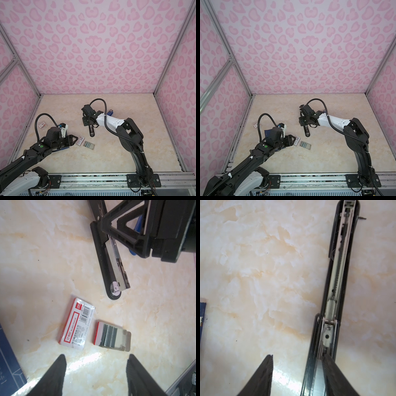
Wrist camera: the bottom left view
Measured from the fingertips, the staples at pixel x=108, y=336 are 11.1 centimetres away.
In this image, the open tray at pixel x=127, y=335 sits on the gripper's right.
The camera sees the open tray at pixel x=127, y=335 at a depth of 23.0 centimetres.
Taken left-right from the claw, the white-and-red box at pixel x=77, y=325 is located 2.7 centimetres left.
The fingertips would come level with the white-and-red box at pixel x=77, y=325 after a forward move of 7.2 centimetres.
